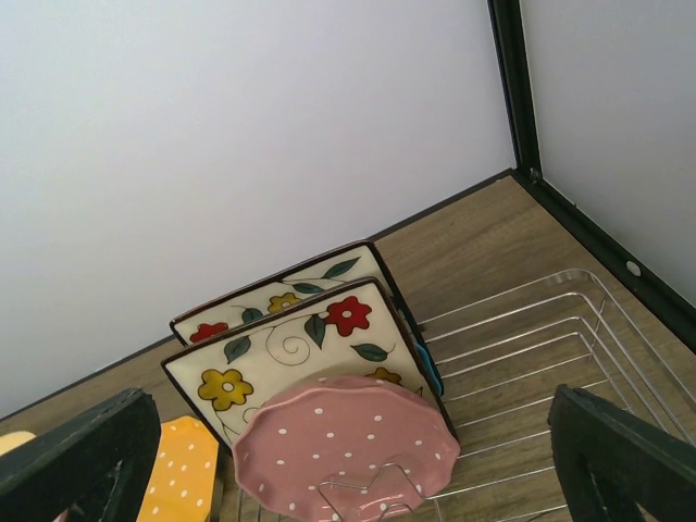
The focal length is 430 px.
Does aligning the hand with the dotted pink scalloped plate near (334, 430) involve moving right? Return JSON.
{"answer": false}

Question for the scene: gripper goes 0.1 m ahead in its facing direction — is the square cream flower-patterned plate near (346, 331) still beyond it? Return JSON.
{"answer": true}

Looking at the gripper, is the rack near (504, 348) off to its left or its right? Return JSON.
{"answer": "right"}

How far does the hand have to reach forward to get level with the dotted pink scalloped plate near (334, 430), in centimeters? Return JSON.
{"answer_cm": 19.6}

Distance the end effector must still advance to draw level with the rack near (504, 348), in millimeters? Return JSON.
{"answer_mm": 333}

